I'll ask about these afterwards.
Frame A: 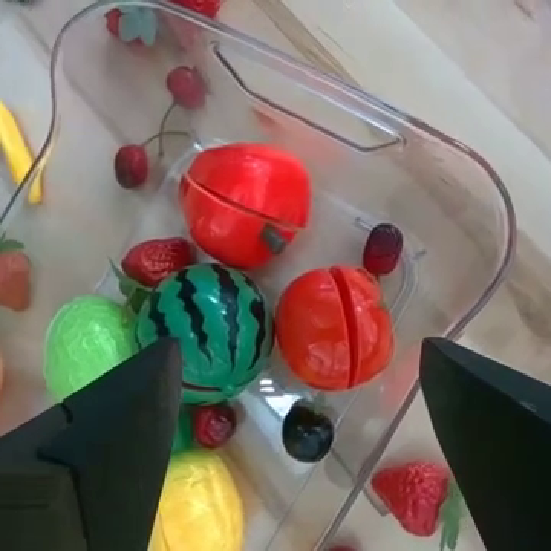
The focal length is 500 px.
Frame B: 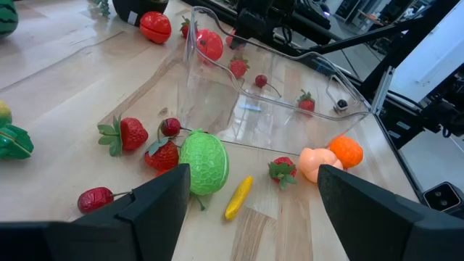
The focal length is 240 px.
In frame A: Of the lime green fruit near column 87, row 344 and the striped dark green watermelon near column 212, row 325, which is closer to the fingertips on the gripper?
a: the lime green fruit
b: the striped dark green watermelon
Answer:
b
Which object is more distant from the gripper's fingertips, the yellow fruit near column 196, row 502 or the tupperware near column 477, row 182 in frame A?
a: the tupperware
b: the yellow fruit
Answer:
a
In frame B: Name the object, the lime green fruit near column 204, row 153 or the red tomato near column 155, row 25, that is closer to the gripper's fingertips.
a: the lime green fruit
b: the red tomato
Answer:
a
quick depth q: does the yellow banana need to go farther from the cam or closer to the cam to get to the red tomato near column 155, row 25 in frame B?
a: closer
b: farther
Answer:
b
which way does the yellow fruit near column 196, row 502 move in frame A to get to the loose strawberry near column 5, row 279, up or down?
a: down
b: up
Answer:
b
